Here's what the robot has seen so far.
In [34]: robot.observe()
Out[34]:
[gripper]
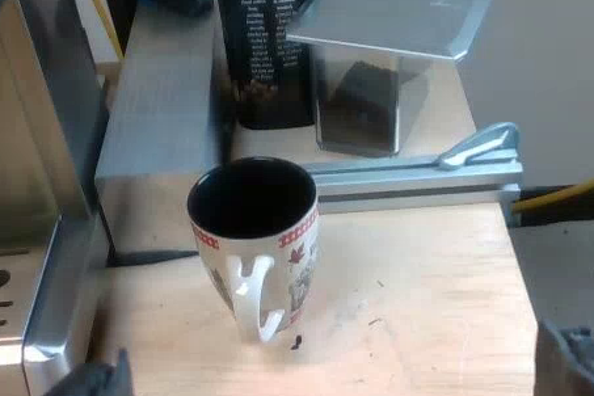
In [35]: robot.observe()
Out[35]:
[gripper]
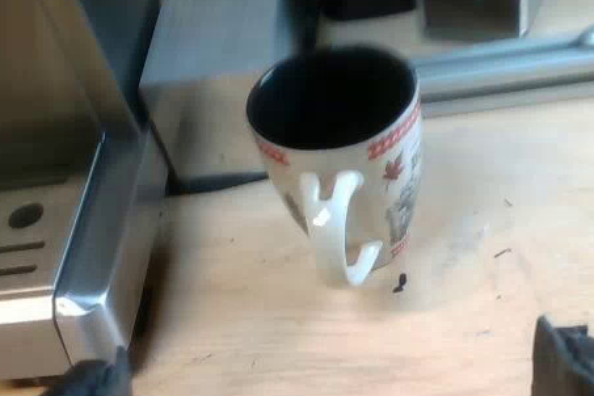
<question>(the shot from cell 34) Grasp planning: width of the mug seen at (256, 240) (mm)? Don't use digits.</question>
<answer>seventy-five millimetres</answer>
